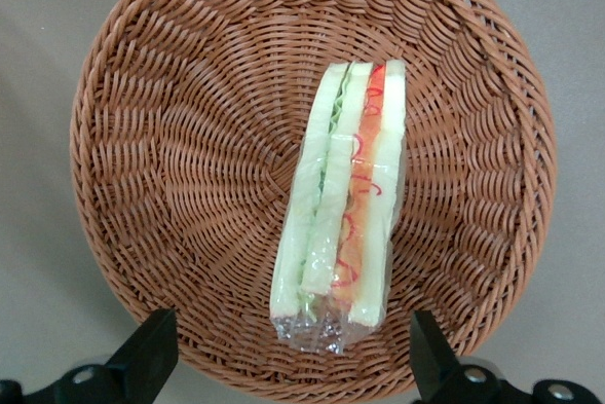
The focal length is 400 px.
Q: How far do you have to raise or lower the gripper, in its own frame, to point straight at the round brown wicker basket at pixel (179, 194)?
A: 2.5 centimeters up.
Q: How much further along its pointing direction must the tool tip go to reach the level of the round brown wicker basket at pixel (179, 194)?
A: About 13.8 centimeters.
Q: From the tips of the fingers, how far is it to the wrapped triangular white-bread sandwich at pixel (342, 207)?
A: About 5.0 centimeters.
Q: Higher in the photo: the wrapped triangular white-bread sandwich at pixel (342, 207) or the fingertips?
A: The wrapped triangular white-bread sandwich at pixel (342, 207).
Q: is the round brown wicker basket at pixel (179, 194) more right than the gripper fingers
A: No.
